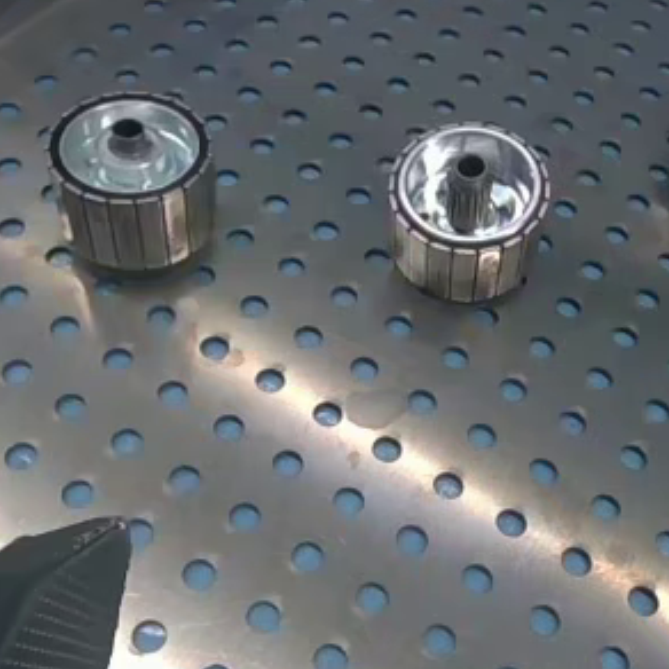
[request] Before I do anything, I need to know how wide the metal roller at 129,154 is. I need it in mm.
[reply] 38 millimetres
